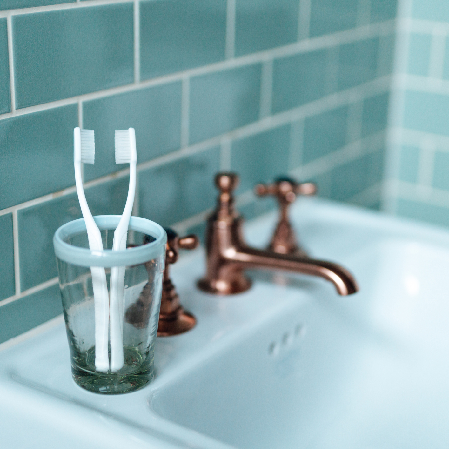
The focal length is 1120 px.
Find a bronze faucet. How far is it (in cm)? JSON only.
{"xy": [250, 258], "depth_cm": 103.6}
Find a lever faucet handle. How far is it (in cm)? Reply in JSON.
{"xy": [169, 293], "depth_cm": 96.5}
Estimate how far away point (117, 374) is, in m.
0.848
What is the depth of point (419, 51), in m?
1.402
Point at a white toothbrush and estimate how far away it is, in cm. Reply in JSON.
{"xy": [95, 244], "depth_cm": 83.6}
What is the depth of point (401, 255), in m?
1.169
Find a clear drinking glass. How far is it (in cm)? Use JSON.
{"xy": [133, 305], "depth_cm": 83.1}
